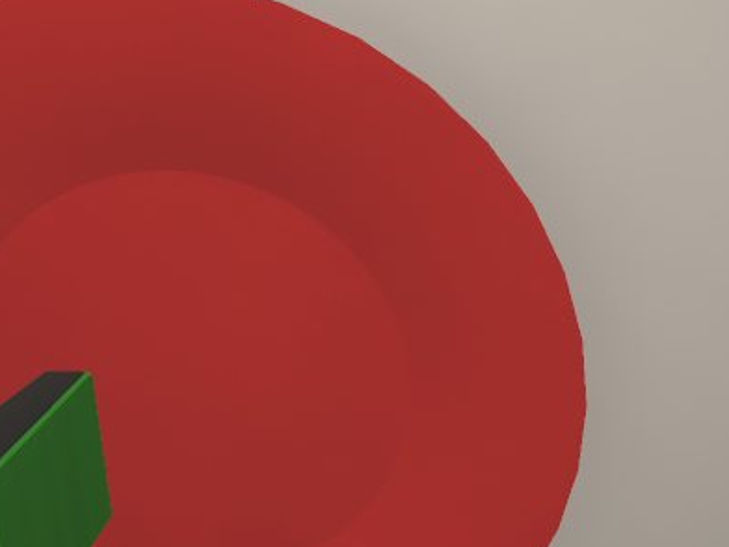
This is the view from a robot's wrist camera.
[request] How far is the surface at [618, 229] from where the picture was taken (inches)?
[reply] Roughly 8in from the viewpoint.
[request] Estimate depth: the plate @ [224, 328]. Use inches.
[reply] I'd say 9in.
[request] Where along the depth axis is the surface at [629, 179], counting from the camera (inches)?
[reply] I'd estimate 8in.
